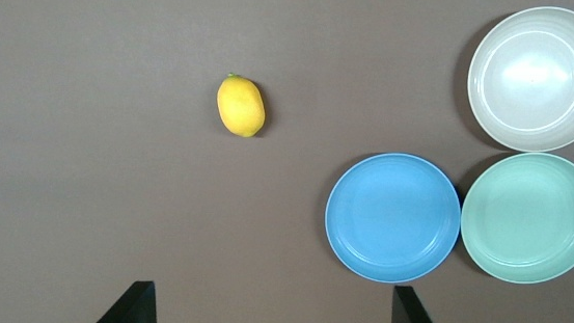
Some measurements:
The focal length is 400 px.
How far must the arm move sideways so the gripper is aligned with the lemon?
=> 7.2 centimeters to the left
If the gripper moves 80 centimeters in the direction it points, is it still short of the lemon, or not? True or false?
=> False
